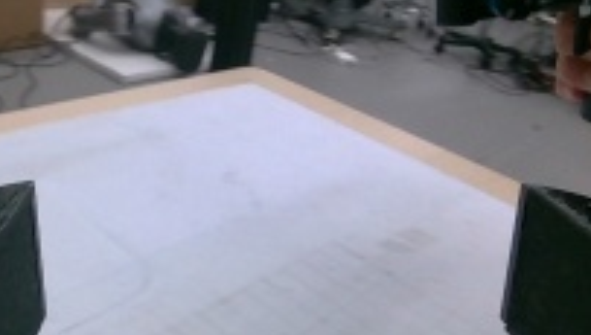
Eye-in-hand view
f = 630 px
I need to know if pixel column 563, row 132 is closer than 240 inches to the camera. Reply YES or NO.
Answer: YES.
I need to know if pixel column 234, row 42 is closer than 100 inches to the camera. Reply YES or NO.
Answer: YES.
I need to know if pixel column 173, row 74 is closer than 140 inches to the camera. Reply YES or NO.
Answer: YES.
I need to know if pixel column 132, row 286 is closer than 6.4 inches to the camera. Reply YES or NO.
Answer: NO.
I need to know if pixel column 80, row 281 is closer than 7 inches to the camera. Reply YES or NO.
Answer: NO.
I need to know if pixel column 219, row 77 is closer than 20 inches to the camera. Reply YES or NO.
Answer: NO.
